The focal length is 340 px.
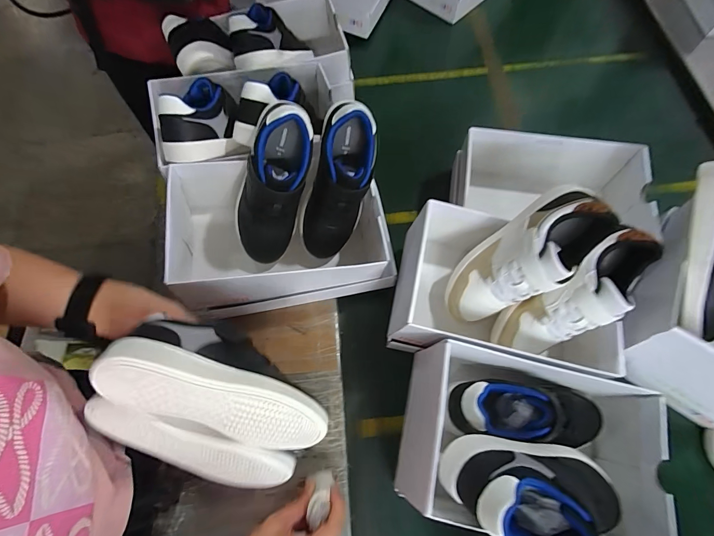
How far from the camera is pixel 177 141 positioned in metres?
0.475

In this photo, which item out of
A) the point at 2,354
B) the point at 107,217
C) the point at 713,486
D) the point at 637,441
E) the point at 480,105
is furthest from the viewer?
the point at 107,217

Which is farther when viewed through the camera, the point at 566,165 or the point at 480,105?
the point at 480,105

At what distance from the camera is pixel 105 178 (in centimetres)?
172.1

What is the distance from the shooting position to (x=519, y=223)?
463 millimetres

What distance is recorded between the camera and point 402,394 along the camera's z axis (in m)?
0.534

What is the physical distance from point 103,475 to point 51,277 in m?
0.211

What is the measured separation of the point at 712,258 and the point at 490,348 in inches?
12.35

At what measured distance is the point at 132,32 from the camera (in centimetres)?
62.7

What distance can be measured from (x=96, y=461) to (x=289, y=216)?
0.345 metres

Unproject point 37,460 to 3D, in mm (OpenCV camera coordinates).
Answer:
(-240, 145, 251)

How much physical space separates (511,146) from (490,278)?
294 millimetres

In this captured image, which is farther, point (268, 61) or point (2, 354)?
point (268, 61)

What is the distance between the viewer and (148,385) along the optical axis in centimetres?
29.3

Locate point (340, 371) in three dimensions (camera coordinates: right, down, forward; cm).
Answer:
(-2.5, 16.1, 52.3)

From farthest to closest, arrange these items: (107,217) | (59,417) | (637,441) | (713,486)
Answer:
(107,217) → (713,486) → (637,441) → (59,417)

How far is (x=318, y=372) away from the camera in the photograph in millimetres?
519

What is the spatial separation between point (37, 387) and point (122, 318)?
0.117m

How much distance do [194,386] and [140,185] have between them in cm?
172.1

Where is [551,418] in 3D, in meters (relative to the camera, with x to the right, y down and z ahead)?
(0.228, 0.178, 0.395)

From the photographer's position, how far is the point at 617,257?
0.427m

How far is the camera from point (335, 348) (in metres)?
0.532

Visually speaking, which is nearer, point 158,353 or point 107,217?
point 158,353
